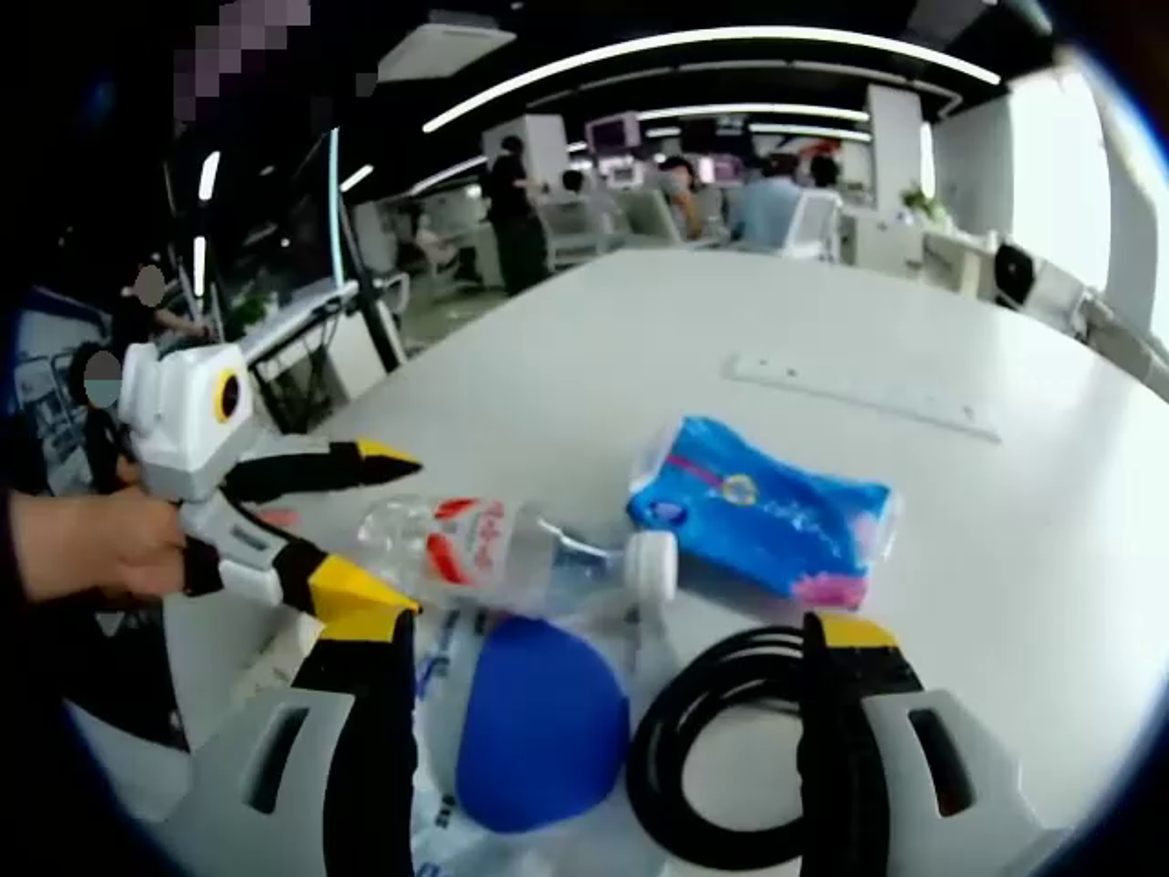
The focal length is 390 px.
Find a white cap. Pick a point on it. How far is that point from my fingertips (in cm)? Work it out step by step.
Where the fingertips would meet: at (635, 603), depth ≈ 12.8 cm
White cap: at (651, 552), depth ≈ 15.5 cm
Ahead = object depth - fingertip depth = 15.5 - 12.8 = 2.7 cm
Right of the fingertips ≈ 0.8 cm
Down from the fingertips ≈ -1.1 cm
Total distance = √(ahead² + right² + down²) = √(2.7² + 0.8² + (-1.1)²) = 3.0 cm
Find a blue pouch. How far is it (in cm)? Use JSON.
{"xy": [800, 530], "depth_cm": 17.2}
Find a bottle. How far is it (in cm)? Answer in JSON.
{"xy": [494, 552], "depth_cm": 15.6}
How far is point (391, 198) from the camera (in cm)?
378.3
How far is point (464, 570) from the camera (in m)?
0.155
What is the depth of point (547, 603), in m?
0.166
